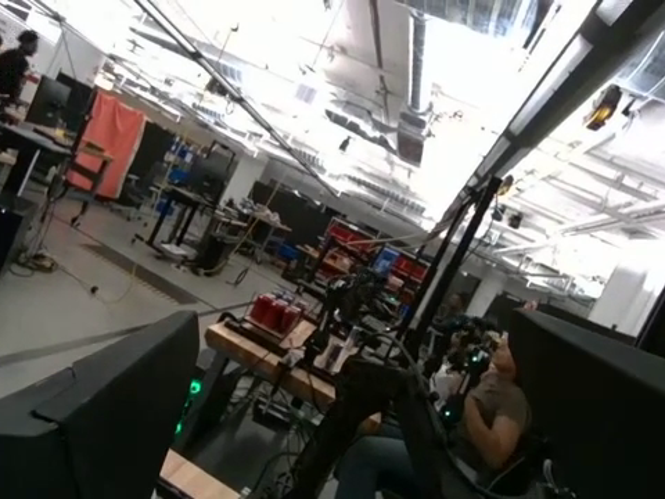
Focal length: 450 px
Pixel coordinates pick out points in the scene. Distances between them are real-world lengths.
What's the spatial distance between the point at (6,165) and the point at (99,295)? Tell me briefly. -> roughly 4.2 ft
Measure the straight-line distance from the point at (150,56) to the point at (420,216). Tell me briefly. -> It's about 13.0 ft.
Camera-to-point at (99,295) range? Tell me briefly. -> I'd say 12.8 ft.
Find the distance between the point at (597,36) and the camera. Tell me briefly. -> About 5.0 ft.
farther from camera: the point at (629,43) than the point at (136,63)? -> No
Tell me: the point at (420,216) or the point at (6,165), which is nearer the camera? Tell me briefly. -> The point at (6,165) is the nearer one.
